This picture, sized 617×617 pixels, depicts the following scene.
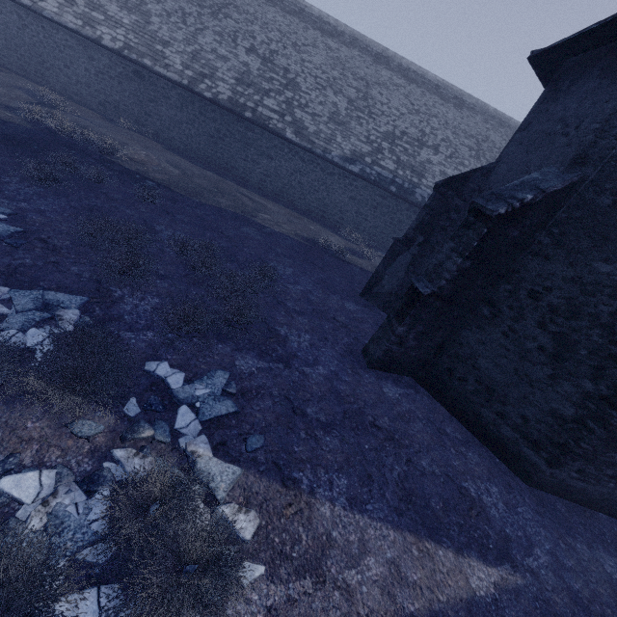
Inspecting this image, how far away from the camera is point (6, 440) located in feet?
10.9

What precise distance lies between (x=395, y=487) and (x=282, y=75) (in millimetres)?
18702

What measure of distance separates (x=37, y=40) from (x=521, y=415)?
2382 centimetres

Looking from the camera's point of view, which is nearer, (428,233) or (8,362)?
(8,362)

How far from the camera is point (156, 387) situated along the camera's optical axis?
4.59 m

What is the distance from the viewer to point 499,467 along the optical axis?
6.40 meters

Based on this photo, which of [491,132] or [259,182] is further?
[491,132]

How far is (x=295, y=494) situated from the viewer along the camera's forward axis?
4168mm

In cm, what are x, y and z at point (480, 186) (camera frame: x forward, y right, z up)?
(809, 451, 320)

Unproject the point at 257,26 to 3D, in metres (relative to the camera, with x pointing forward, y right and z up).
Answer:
(16.42, -2.69, 15.01)

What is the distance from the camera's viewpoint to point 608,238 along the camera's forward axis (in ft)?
16.9

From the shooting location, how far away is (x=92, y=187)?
345 inches

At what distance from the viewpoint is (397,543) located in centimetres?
421

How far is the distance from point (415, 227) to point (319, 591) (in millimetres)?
8509

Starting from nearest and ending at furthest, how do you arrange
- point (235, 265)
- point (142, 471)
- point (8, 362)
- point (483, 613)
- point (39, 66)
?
1. point (142, 471)
2. point (8, 362)
3. point (483, 613)
4. point (235, 265)
5. point (39, 66)

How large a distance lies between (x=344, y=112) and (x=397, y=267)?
11.3m

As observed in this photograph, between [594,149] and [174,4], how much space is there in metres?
19.8

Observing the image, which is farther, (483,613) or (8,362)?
(483,613)

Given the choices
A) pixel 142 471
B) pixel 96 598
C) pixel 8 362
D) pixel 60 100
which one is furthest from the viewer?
pixel 60 100

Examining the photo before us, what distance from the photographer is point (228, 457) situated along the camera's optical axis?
418 cm

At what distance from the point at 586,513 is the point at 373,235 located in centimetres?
1361

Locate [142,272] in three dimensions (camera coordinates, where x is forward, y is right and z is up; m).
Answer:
(6.36, -3.43, 0.74)

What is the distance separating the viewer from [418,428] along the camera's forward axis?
6312 millimetres
